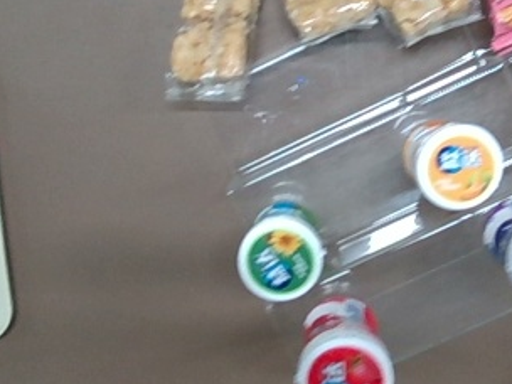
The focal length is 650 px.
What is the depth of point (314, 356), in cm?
37.1
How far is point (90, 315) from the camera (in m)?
0.610
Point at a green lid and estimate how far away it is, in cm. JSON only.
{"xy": [278, 260], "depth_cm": 42.5}
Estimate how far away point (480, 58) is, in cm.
56.4
